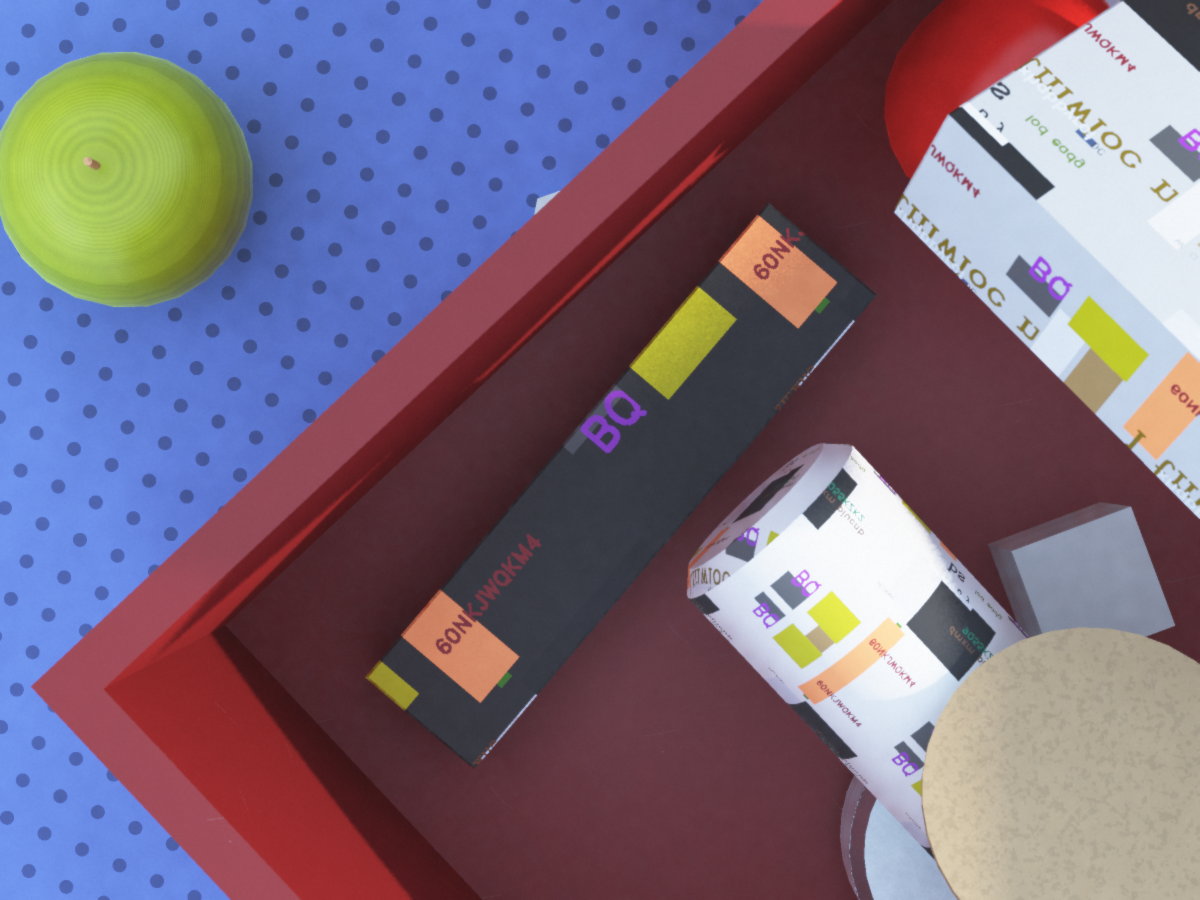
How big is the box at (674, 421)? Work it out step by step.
Real size ≈ 19.3 cm
Edge pixels: (420, 722), (822, 248)
Apparent size = √((822 - 420)² + (722 - 248)²) = 622 px
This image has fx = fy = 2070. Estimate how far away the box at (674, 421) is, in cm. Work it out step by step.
Depth = focal length × real size / apparent size = 2070 × 19.3 / 622 = 64.2 cm
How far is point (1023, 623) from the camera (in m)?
0.67
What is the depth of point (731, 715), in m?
0.68
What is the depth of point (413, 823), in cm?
68.2
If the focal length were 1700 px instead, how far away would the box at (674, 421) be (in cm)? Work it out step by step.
Depth = focal length × real size / apparent size = 1700 × 19.3 / 622 = 52.7 cm
